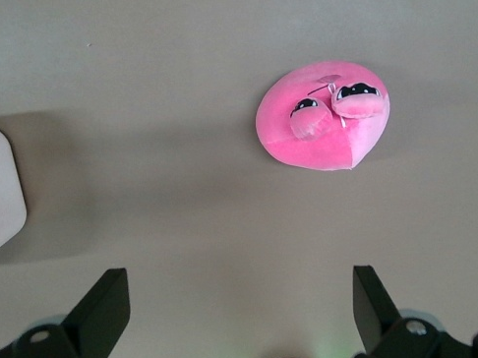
In your own frame, how far and which ways do you need to move to touch the toy at pixel (322, 116)? Right: 7 centimetres, up: 5 centimetres, forward: 26 centimetres.
